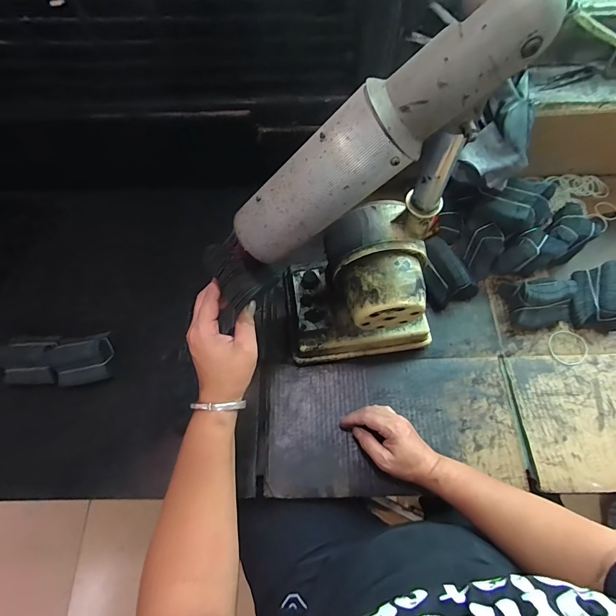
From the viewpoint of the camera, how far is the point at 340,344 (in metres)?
0.546

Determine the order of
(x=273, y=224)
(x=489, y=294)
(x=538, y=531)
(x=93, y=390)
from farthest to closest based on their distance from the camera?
(x=489, y=294) → (x=93, y=390) → (x=538, y=531) → (x=273, y=224)

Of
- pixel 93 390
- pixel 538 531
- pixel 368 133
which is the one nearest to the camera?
pixel 368 133

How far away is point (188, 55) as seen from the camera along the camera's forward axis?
19.19 inches

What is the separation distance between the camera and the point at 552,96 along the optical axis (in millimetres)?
599

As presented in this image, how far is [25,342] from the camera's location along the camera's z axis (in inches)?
22.11

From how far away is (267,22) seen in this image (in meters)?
0.461

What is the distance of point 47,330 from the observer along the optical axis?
1.979ft

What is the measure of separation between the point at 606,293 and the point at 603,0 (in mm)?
447

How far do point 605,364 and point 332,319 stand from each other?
0.439 m

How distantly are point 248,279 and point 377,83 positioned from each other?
0.681 feet

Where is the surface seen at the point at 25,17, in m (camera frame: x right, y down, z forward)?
(-0.356, -0.367, 0.455)

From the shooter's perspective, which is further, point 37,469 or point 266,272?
point 37,469

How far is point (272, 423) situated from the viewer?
0.553 meters

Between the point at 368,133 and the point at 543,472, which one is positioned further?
the point at 543,472

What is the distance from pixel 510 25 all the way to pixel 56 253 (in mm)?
727

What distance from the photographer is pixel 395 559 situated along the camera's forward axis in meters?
0.405

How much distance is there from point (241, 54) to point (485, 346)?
565 mm

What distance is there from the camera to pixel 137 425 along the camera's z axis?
0.551m

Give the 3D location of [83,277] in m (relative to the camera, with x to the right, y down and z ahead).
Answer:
(-0.406, -0.054, 0.653)

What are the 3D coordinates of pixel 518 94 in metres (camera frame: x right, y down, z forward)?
(0.294, -0.299, 0.505)

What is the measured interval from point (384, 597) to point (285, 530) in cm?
18.2

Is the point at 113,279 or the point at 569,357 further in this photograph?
the point at 113,279
